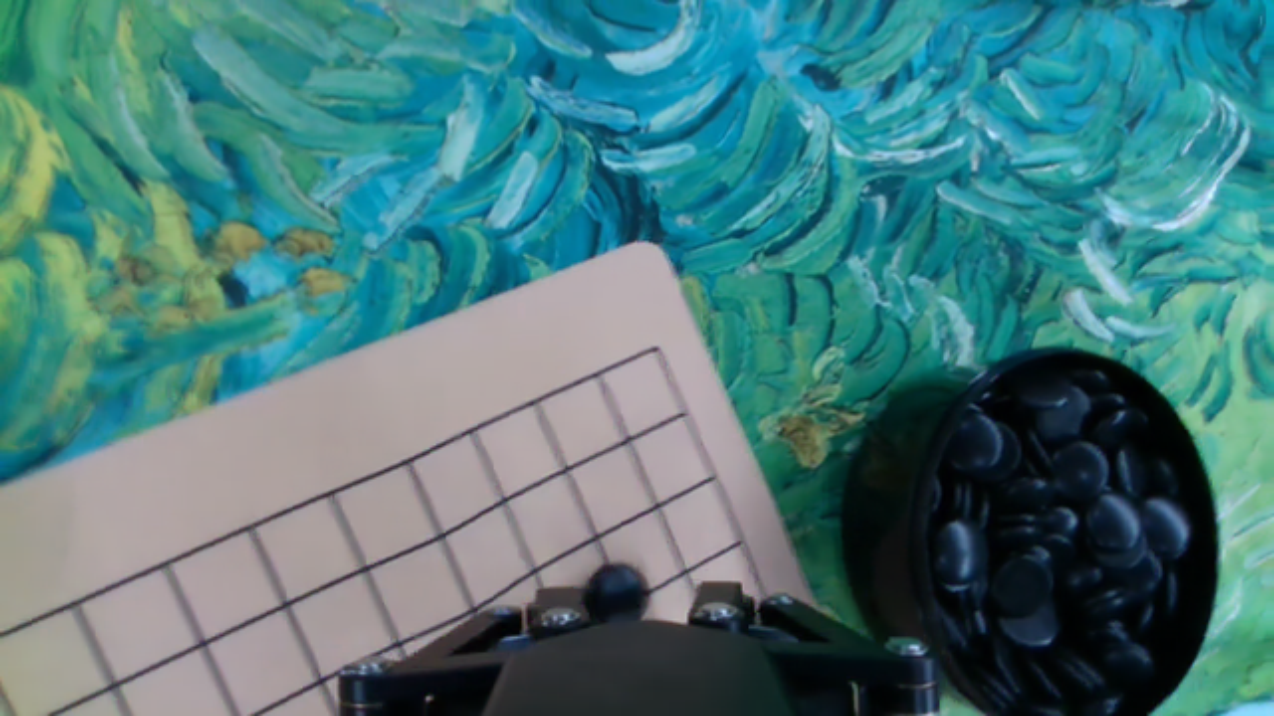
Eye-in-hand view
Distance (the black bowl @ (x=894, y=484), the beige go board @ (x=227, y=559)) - 20.3 centimeters
